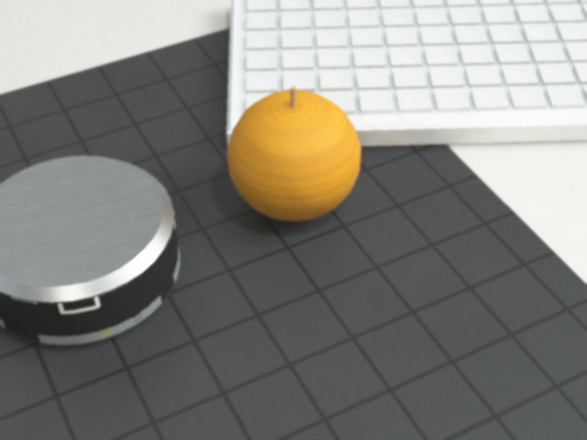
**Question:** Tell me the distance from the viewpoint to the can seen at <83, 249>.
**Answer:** 370 mm

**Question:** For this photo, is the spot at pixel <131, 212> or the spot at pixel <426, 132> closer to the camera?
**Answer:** the spot at pixel <131, 212>

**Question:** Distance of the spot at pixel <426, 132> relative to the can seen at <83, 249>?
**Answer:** 183 mm

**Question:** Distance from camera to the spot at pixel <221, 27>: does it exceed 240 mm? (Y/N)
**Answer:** Y

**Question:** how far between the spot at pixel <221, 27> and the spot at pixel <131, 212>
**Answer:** 197 mm

